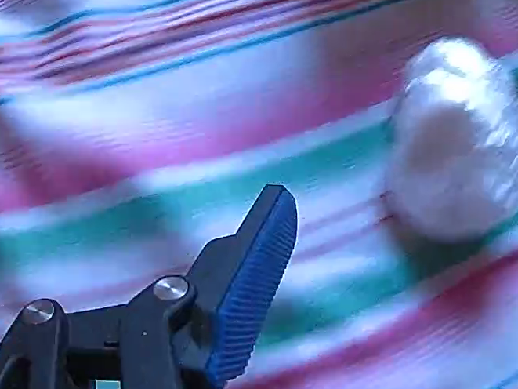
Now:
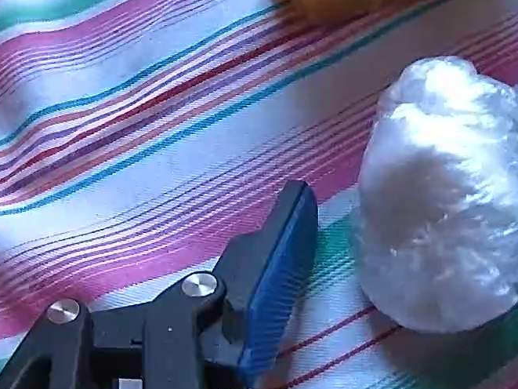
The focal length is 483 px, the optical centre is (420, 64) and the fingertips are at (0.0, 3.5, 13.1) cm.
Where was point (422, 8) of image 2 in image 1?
out of view
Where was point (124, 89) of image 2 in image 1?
[164, 7]
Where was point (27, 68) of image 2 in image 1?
out of view
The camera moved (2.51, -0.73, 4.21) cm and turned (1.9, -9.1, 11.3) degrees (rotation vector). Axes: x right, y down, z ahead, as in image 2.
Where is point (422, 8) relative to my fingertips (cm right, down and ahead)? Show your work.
Match in image 1: out of view, so can't triangulate
Depth by eye ≈ 16.4 cm
Right of the camera = (x - centre x) * depth / focal length = (422 - 420) * 16.4 / 483 = 0.1 cm
Down from the camera = (y - centre y) * depth / focal length = (8 - 64) * 16.4 / 483 = -1.9 cm
From the fingertips = (right, down, depth) - fingertips = (0.1, -1.9, 16.4) - (0.0, 3.5, 13.1) = (0.1, -5.4, 3.3) cm
Is that point where the fingertips would close? no
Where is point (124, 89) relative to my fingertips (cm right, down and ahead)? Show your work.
Match in image 1: (164, 7)
Lens distortion: too large to triangulate
Depth by eye ≈ 13.8 cm
Right of the camera ≈ -9.8 cm
Down from the camera ≈ 0.8 cm
From the fingertips = (right, down, depth) - fingertips = (-9.8, 0.8, 13.8) - (0.0, 3.5, 13.1) = (-9.8, -2.7, 0.7) cm
Is that point where the fingertips would close? no
